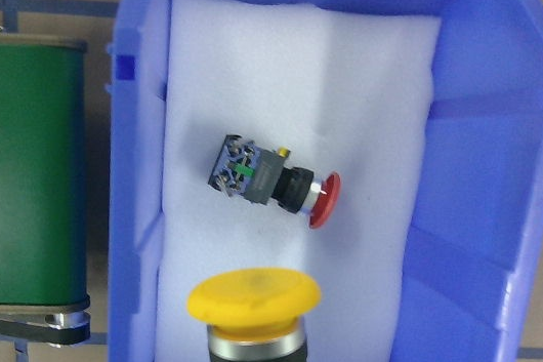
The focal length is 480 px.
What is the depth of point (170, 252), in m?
0.322
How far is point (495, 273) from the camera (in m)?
0.239
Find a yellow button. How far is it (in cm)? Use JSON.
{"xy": [250, 303], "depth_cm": 14.2}
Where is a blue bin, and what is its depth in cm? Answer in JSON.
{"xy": [481, 214], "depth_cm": 25.3}
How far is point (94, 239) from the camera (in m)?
0.350
